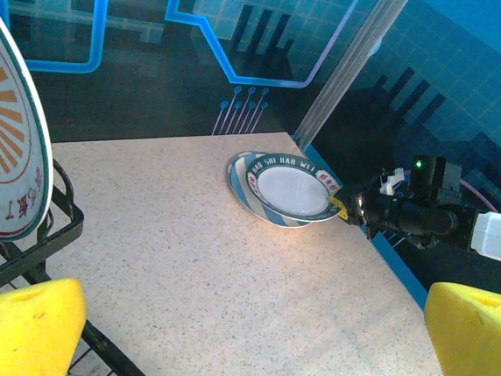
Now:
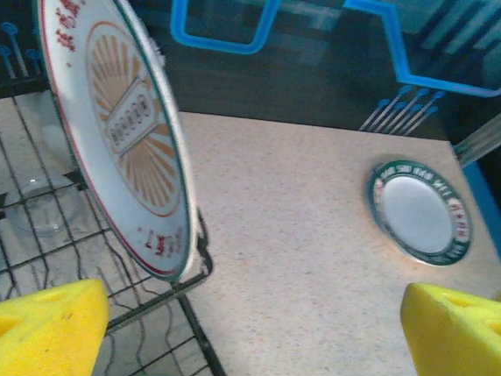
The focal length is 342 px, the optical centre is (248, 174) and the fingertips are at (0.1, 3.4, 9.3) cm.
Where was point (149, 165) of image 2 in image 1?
out of view
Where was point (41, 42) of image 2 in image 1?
out of view
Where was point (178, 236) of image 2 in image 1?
[32, 188]
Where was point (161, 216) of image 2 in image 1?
[9, 182]
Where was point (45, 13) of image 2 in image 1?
out of view
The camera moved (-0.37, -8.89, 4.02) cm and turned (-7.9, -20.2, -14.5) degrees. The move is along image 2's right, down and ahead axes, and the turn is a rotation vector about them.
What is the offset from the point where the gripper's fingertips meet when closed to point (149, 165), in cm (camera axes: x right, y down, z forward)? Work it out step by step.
Same point in image 1: out of view, so can't triangulate
Depth by eye ≈ 21.6 cm
Right of the camera = (x - centre x) × depth / focal length = (149 - 248) × 21.6 / 342 = -6.3 cm
Down from the camera = (y - centre y) × depth / focal length = (165 - 174) × 21.6 / 342 = -0.6 cm
From the fingertips = (right, down, depth) - fingertips = (-6.3, -0.6, 21.6) - (0.1, 3.4, 9.3) = (-6.4, -4.0, 12.3) cm
Between the fingers? no
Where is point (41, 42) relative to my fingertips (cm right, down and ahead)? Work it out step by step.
Same point in image 1: out of view, so can't triangulate
Depth by eye ≈ 24.2 cm
Right of the camera ≈ -14.9 cm
Down from the camera ≈ -9.5 cm
From the fingertips = (right, down, depth) - fingertips = (-14.9, -9.5, 24.2) - (0.1, 3.4, 9.3) = (-15.0, -12.9, 14.9) cm
Between the fingers? no
